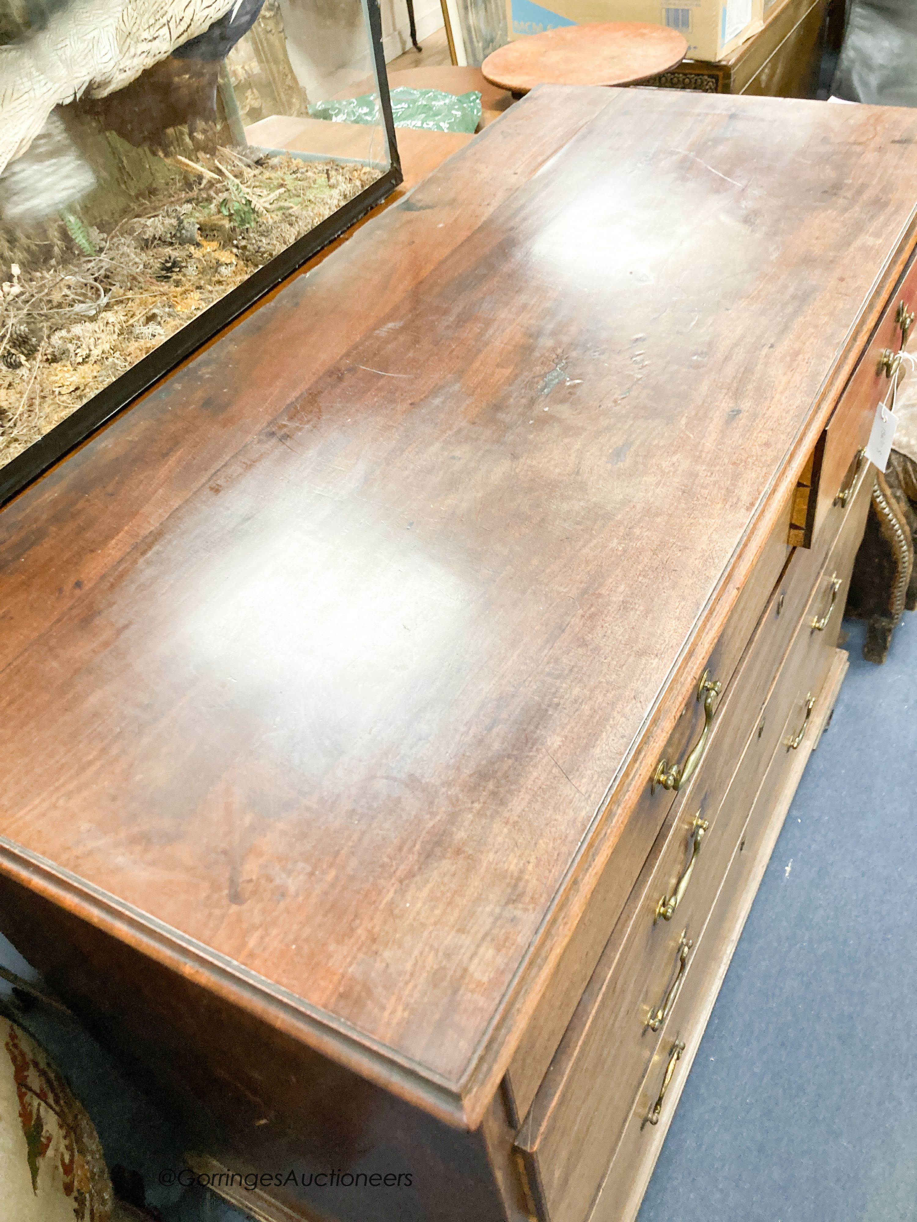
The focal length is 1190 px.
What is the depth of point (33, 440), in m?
0.77
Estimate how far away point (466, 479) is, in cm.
72.6
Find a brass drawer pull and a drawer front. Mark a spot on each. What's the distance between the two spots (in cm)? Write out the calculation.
Brass drawer pull: at (700, 749), depth ≈ 74.2 cm
Drawer front: at (637, 832), depth ≈ 68.2 cm
Offset in the image plane ≈ 6.3 cm
Depth offset = 74.2 − 68.2 = 6.0 cm
Straight-line distance = √(offset in the image plane² + depth offset²) = √(6.3² + 6.0²) = 8.7 cm
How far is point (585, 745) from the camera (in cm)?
60.5
